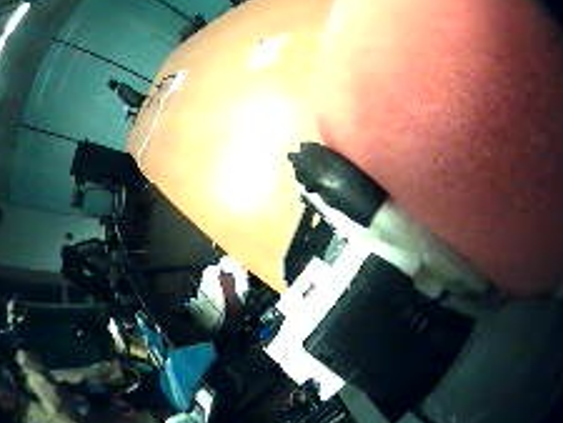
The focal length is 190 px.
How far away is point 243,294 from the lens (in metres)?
1.038

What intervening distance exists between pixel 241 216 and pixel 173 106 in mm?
972

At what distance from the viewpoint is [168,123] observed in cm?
92.3

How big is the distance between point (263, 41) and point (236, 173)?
59.9 centimetres

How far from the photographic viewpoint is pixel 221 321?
3.162 feet

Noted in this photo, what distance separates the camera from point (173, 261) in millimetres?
2127

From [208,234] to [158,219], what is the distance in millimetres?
2560

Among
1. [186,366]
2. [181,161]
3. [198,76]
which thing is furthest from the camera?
[198,76]

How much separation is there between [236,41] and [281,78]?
0.543 metres

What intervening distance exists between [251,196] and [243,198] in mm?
27

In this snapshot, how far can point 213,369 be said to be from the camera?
0.400 m

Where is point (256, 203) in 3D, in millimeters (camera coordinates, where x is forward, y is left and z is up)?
(483, 65, 20)

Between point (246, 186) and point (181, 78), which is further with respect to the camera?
point (181, 78)

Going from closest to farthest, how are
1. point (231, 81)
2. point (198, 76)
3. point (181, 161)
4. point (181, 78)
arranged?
1. point (231, 81)
2. point (181, 161)
3. point (198, 76)
4. point (181, 78)

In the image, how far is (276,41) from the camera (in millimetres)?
553

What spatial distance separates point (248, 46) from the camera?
0.639 metres

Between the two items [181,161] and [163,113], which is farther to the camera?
[163,113]

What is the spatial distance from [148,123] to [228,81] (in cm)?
101.8

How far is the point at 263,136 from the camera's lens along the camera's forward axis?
50.5 cm

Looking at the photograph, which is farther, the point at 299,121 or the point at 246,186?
the point at 246,186

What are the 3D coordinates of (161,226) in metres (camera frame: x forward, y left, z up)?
(2.439, 1.774, -0.232)

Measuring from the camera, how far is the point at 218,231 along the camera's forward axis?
544 millimetres

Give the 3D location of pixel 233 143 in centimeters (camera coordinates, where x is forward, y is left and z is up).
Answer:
(56.6, 15.1, 21.8)
